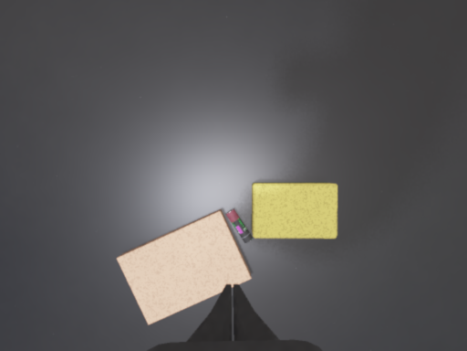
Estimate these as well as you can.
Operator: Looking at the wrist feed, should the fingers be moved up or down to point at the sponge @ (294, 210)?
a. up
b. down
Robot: a.
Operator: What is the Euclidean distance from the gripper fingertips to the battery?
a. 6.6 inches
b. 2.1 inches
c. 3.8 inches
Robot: a.
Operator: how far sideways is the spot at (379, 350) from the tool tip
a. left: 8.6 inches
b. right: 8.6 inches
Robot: b.
